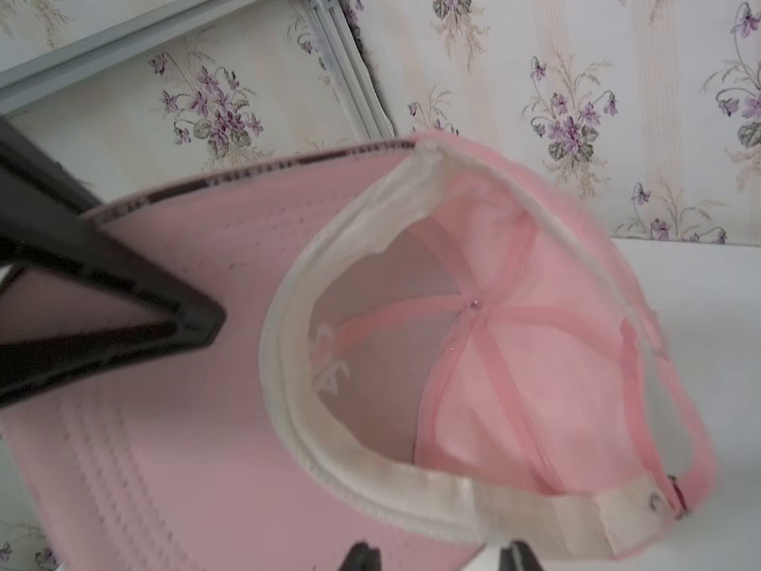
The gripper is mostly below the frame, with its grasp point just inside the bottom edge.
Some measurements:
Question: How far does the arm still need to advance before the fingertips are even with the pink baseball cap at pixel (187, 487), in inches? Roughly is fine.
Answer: 2 inches

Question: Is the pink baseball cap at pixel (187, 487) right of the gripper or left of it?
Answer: left

